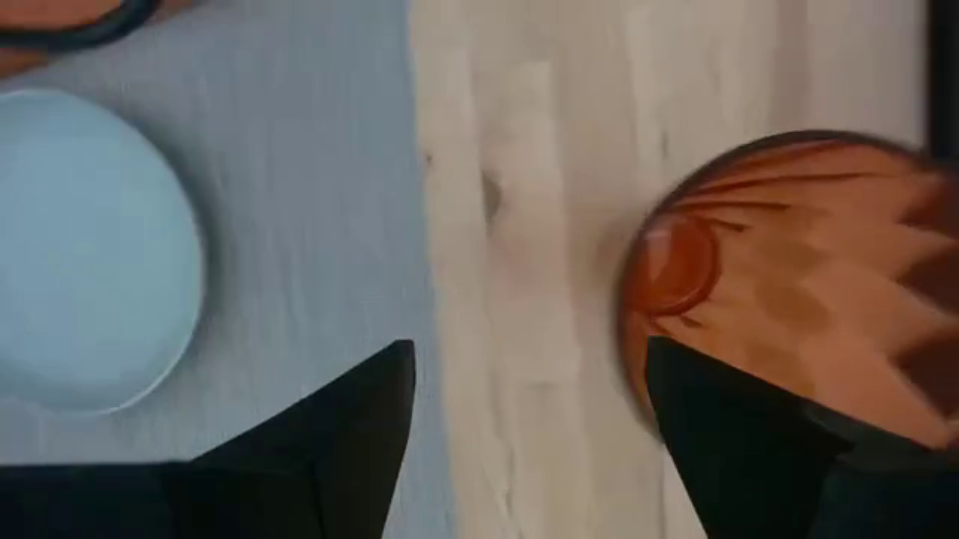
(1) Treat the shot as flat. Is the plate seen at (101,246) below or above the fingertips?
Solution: above
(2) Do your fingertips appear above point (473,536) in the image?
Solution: yes
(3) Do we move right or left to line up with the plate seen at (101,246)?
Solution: left
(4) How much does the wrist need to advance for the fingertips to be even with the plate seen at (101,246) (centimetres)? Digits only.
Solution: 20.0
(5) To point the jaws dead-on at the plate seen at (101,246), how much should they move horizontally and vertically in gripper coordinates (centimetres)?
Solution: left by 25.8, down by 3.8
